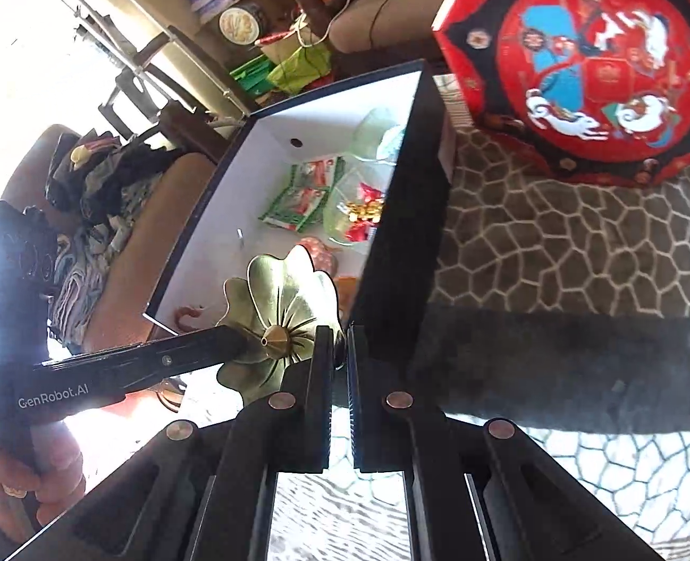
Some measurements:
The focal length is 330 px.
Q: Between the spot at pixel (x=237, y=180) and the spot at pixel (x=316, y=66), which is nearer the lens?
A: The spot at pixel (x=237, y=180)
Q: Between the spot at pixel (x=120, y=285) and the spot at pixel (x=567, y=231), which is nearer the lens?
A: The spot at pixel (x=567, y=231)
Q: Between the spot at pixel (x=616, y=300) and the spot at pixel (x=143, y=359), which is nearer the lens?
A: The spot at pixel (x=143, y=359)
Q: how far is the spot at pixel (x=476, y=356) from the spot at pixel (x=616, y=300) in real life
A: 13.3 cm
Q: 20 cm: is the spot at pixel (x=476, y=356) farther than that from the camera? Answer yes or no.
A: Yes
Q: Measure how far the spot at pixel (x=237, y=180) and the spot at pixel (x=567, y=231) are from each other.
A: 41.3 cm
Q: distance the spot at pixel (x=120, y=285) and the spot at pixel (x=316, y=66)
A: 106.2 cm
